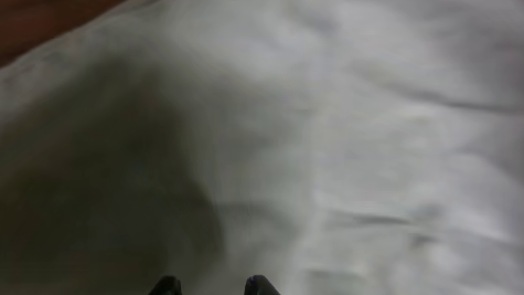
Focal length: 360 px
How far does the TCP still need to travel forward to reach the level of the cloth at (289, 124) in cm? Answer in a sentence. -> The fingertips would come level with the cloth at (289, 124) after a forward move of 6.4 centimeters.
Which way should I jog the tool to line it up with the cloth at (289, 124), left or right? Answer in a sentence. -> In this image, the cloth at (289, 124) sits on the gripper's right.
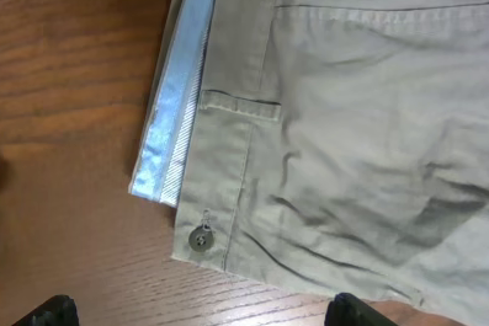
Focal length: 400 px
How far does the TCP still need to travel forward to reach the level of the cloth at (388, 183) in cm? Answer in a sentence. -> The fingertips would come level with the cloth at (388, 183) after a forward move of 17.1 centimeters.
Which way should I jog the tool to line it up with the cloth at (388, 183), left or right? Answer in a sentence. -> In this image, the cloth at (388, 183) sits on the gripper's right.
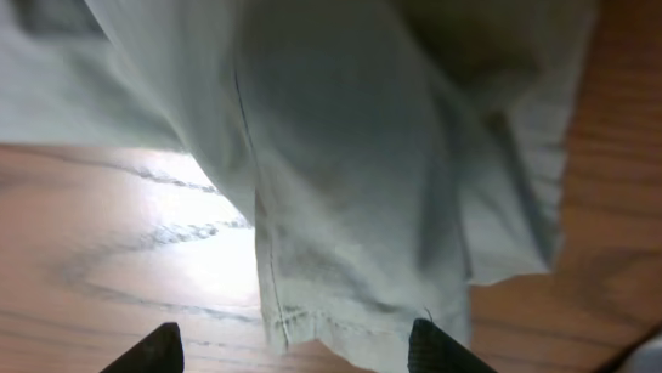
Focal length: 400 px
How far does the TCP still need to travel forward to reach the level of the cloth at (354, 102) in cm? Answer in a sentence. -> The fingertips would come level with the cloth at (354, 102) after a forward move of 4.5 centimeters.
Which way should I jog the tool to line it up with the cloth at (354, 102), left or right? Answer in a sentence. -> In this image, the cloth at (354, 102) sits on the gripper's right.
